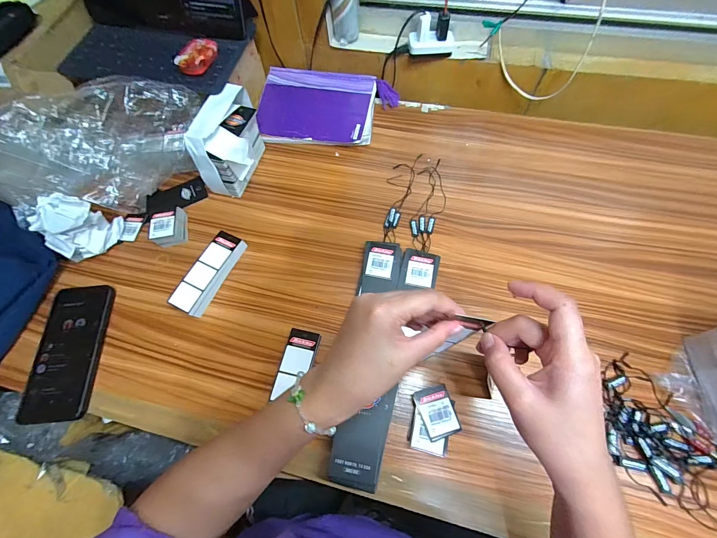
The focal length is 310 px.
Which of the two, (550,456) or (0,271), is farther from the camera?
(0,271)

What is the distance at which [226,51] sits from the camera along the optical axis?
19.00 inches

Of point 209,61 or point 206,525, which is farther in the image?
point 209,61

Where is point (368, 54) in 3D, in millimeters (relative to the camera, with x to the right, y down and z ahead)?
(18, -375, 549)

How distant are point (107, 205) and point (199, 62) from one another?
9.62 inches

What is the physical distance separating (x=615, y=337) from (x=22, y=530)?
719 millimetres

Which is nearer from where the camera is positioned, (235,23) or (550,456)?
(550,456)

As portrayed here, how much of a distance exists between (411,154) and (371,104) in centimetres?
12.2

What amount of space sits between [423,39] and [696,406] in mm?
607

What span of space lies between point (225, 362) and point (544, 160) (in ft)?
1.895

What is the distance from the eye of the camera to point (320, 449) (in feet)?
1.147

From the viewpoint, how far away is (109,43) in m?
0.506

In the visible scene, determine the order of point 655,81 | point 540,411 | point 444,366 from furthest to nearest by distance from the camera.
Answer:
point 655,81 > point 444,366 > point 540,411

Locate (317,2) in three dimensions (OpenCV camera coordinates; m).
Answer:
(-0.065, -0.420, 0.497)

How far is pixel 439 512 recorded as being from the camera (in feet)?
1.115

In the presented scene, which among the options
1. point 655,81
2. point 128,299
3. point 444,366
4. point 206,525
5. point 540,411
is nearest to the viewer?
point 540,411

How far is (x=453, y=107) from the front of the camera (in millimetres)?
571

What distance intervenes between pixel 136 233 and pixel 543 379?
0.576 meters

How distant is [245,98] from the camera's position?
48.1cm

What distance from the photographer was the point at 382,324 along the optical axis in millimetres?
219

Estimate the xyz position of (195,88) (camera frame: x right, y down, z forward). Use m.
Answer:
(-0.243, -0.269, 0.468)

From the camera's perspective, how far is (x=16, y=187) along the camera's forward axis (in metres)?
0.427

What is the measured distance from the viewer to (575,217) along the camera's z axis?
46.9cm
